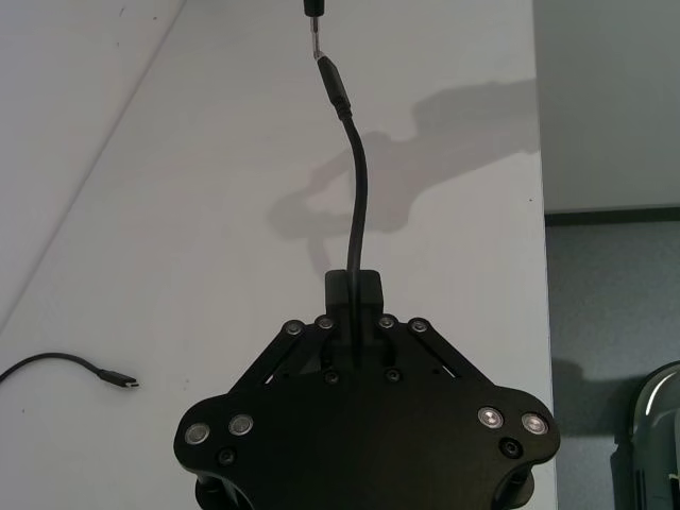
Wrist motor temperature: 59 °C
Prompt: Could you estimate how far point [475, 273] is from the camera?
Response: Approx. 26.5 centimetres.

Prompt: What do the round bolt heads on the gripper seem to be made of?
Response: They seem to be made of metal.

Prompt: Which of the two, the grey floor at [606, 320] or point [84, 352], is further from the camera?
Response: The grey floor at [606, 320].

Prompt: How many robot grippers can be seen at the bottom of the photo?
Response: Just one

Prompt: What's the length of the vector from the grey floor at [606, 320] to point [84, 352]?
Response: Approx. 107.1 centimetres.

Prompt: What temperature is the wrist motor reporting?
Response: 59 °C

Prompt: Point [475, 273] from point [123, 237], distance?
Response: Approx. 33.9 centimetres.

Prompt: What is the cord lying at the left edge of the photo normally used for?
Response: Charging or connecting electronic devices

